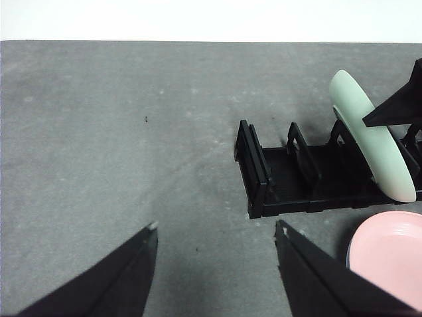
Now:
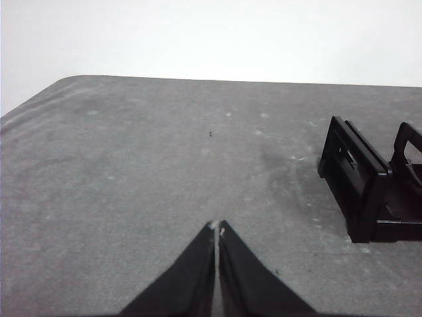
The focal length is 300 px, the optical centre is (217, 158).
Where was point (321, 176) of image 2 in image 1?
[235, 160]
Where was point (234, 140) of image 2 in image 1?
[167, 125]
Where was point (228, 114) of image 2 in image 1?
[161, 92]
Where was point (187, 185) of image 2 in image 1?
[129, 180]
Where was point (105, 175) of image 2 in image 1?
[57, 178]
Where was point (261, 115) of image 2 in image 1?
[192, 90]
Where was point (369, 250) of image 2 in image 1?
[259, 224]
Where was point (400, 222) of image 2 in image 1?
[280, 204]
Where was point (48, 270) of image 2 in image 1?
[33, 271]
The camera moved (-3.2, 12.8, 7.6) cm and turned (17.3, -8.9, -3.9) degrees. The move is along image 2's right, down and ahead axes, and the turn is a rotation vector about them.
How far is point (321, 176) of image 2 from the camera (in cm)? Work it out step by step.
Same point in image 1: (235, 160)
Lens distortion: small
With the camera's turn undone = (235, 160) rotated by (-17.3, 8.9, 3.9) degrees = (282, 258)
Shift in y = 258 − 176 = 82 px
Pixels from centre = 258 − 158 = 100 px
Depth = (focal length × move down − pixels from centre × move ahead) / shift = (300 × 12.8 − 100 × 7.6) / 82 = (3840 − 760) / 82 = 3080 / 82 = 37.6 cm
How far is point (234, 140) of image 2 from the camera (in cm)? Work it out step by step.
Same point in image 1: (167, 125)
Lens distortion: small
With the camera's turn undone = (167, 125) rotated by (-17.3, 8.9, 3.9) degrees = (213, 215)
Shift in y = 215 − 140 = 75 px
Pixels from centre = 215 − 158 = 57 px
Depth = (focal length × move down − pixels from centre × move ahead) / shift = (300 × 12.8 − 57 × 7.6) / 75 = (3840 − 433.2) / 75 = 3406.8 / 75 = 45.4 cm
